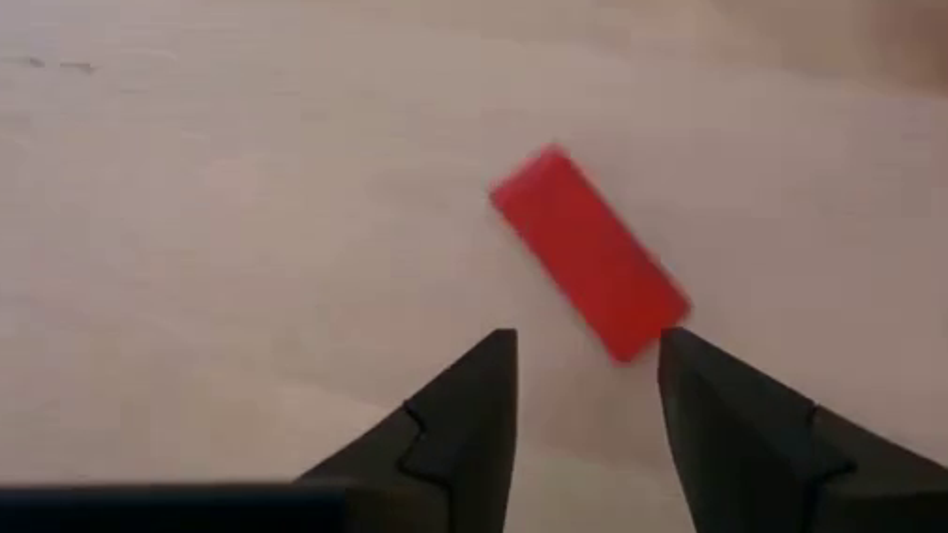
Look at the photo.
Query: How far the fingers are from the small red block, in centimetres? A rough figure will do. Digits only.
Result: 3
